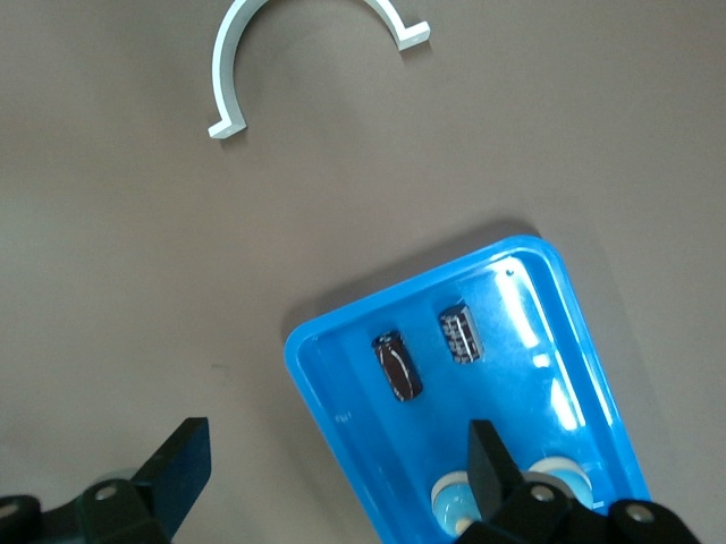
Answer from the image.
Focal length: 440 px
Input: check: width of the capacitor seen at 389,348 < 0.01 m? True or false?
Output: False.
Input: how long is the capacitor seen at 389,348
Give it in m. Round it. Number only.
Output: 0.07
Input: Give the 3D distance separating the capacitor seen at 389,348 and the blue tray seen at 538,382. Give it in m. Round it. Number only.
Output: 0.15
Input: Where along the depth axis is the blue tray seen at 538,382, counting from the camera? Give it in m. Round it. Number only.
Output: 0.43
